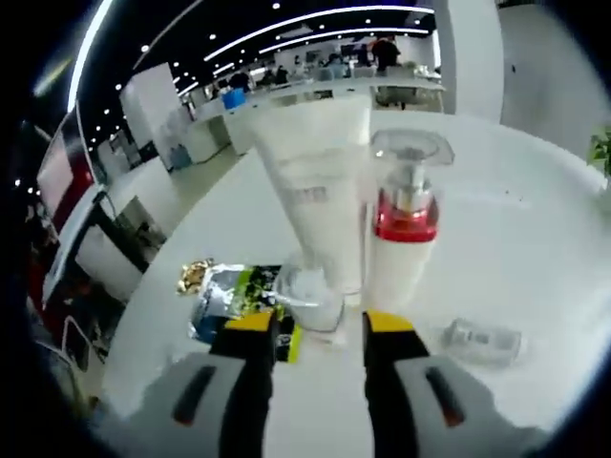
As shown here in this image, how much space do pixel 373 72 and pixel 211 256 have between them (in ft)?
12.32

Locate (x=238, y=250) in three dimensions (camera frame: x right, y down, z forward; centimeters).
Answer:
(-12.2, 4.1, 28.7)

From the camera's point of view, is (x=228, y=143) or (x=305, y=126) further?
(x=228, y=143)

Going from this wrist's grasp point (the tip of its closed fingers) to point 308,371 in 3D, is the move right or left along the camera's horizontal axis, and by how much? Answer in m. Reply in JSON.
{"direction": "left", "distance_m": 0.020}

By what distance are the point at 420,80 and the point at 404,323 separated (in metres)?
2.97

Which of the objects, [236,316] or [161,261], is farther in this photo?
[161,261]

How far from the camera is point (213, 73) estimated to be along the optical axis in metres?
3.61

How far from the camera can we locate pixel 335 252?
0.12 metres

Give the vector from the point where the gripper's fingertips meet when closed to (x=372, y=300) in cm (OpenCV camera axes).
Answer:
(3.5, 1.0, 3.1)

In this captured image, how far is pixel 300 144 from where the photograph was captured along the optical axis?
3.44 inches

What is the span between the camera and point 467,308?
0.513 feet

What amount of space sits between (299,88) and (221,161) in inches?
68.15

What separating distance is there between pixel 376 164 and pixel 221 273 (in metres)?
0.26

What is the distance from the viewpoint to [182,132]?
2.81 metres

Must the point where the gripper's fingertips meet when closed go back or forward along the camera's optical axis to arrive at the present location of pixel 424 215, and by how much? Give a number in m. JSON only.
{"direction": "back", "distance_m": 0.034}

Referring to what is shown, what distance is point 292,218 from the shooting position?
11.7cm

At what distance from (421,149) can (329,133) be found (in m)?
0.04

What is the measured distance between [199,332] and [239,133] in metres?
2.99

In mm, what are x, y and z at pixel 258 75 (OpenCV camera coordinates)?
(-1594, -3951, 4090)

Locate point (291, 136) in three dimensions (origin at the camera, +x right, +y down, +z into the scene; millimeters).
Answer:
(-12, -40, 86)

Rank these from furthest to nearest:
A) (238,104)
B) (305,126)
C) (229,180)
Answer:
(238,104) > (229,180) > (305,126)

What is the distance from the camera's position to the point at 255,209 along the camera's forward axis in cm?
35.5

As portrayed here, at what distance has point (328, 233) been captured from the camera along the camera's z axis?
0.11 m

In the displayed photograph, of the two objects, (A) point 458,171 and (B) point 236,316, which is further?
(A) point 458,171

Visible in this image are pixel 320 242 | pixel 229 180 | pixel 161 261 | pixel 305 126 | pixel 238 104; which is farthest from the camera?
pixel 238 104

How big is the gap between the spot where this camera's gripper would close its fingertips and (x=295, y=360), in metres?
0.09

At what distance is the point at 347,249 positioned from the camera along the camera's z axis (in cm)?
12.0
